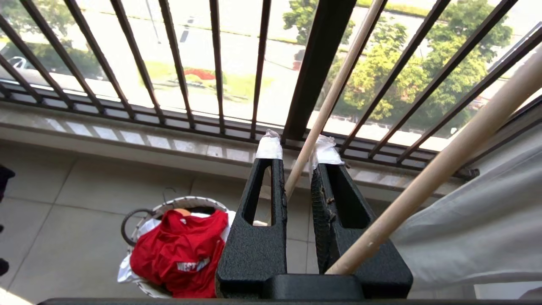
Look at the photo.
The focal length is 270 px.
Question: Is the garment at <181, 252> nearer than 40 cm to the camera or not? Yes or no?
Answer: No

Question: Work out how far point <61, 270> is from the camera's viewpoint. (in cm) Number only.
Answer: 113.0

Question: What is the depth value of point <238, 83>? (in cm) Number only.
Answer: 91.1

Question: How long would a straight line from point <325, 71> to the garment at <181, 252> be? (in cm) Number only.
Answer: 69.5

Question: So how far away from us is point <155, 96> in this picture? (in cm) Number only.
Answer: 99.8

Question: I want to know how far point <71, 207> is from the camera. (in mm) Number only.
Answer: 1233

